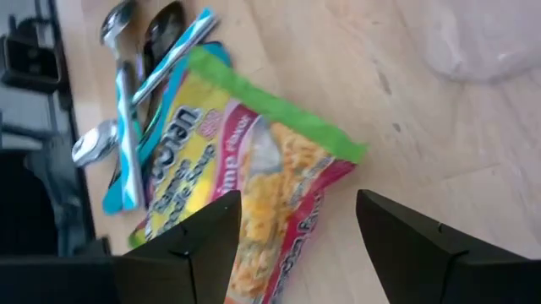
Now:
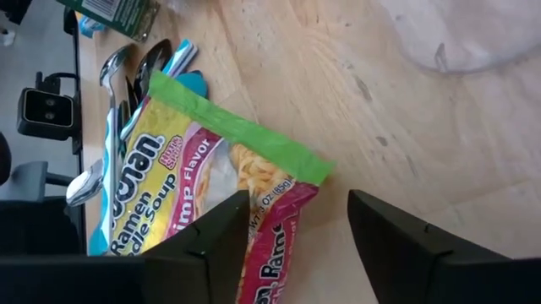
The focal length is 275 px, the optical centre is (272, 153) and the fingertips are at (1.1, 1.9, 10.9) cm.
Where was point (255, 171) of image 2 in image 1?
[298, 148]
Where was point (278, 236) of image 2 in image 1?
[317, 199]
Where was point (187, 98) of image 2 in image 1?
[225, 75]
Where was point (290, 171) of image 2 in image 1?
[329, 150]
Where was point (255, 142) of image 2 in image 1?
[293, 121]
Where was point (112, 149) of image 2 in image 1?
[126, 113]
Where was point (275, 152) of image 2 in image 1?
[313, 132]
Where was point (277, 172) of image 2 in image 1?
[318, 150]
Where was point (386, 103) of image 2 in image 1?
[403, 97]
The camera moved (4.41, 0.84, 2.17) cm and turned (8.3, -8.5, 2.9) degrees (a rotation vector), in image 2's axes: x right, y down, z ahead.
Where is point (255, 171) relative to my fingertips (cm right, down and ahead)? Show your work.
In image 1: (298, 148)
Lens distortion: small
With the camera's turn undone = (298, 148) rotated by (-8.3, 8.5, -2.9) degrees = (341, 186)
Parallax in x = 341 - 255 = 86 px
Pixels from centre = 341 - 272 = 69 px
Depth = (focal length * move right - pixels from centre * move ahead) / parallax = (275 * 4.41 - 69 * 2.17) / 86 = (1212.75 - 149.73) / 86 = 1063.02 / 86 = 12.4 cm
Right of the camera = (x - centre x) * depth / focal length = (255 - 272) * 12.4 / 275 = -0.8 cm
Down from the camera = (y - centre y) * depth / focal length = (171 - 153) * 12.4 / 275 = 0.8 cm
Offset = (right, down, depth) - fingertips = (-0.8, 0.8, 12.4) - (1.1, 1.9, 10.9) = (-1.9, -1.1, 1.5) cm
Would closing now pinch that exact spot? no
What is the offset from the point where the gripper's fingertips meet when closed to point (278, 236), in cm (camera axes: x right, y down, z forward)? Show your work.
In image 1: (317, 199)
Lens distortion: small
With the camera's turn undone = (317, 199) rotated by (-8.3, 8.5, -2.9) degrees = (366, 240)
Parallax in x = 366 - 278 = 88 px
Pixels from centre = 366 - 272 = 94 px
Depth = (focal length * move right - pixels from centre * move ahead) / parallax = (275 * 4.41 - 94 * 2.17) / 88 = (1212.75 - 203.98) / 88 = 1008.77 / 88 = 11.5 cm
Right of the camera = (x - centre x) * depth / focal length = (278 - 272) * 11.5 / 275 = 0.3 cm
Down from the camera = (y - centre y) * depth / focal length = (236 - 153) * 11.5 / 275 = 3.5 cm
Offset = (right, down, depth) - fingertips = (0.3, 3.5, 11.5) - (1.1, 1.9, 10.9) = (-0.8, 1.6, 0.6) cm
Would closing now pinch that exact spot? maybe
